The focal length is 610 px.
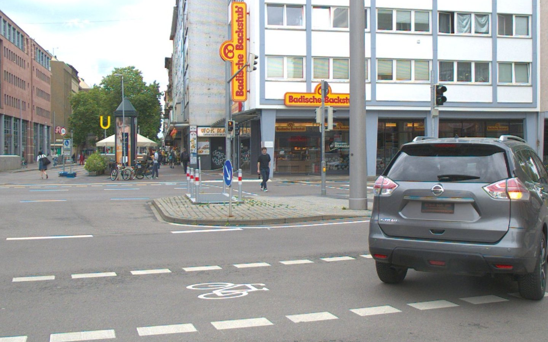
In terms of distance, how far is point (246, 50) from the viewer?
36578mm

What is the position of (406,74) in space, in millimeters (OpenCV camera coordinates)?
(7898, -5475, 36321)

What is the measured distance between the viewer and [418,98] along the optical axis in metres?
36.3

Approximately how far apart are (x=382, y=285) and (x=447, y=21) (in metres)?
33.4

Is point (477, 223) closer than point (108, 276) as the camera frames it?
Yes

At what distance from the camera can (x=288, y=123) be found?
39.0 metres

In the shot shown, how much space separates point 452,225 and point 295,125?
109ft

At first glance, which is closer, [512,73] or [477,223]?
[477,223]

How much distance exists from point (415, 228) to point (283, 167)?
123ft

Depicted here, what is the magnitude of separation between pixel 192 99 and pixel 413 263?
4283 centimetres

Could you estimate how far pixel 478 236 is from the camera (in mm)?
5900

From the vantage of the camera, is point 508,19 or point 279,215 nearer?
point 279,215

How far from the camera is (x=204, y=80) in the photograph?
158 ft

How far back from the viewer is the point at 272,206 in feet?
56.7

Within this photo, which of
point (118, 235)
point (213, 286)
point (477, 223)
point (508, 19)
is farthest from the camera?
point (508, 19)

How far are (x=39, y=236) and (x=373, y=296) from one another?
743cm

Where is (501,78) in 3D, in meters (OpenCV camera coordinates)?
(13.97, -5.43, 37.43)

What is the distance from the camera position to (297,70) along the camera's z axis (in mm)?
35148

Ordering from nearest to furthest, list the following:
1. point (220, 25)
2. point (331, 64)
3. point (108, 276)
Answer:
point (108, 276) < point (331, 64) < point (220, 25)

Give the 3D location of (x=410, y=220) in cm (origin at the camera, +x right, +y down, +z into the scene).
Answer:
(138, 47, 622)

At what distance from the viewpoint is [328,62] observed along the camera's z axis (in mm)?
35414

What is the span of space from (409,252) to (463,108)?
32534 millimetres

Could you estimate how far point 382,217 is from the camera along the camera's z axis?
6478 mm
